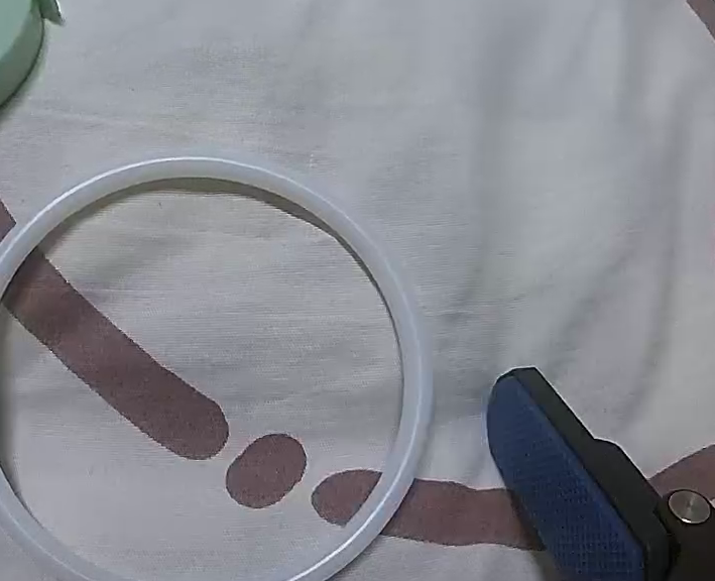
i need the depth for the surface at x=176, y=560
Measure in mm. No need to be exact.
92
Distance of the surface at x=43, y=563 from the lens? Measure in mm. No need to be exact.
86
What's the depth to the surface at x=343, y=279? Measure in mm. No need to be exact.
112
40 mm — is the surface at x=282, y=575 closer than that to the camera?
No.
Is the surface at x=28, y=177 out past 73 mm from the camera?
Yes.
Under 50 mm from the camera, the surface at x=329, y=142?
No.
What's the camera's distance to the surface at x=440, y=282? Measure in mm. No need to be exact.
116
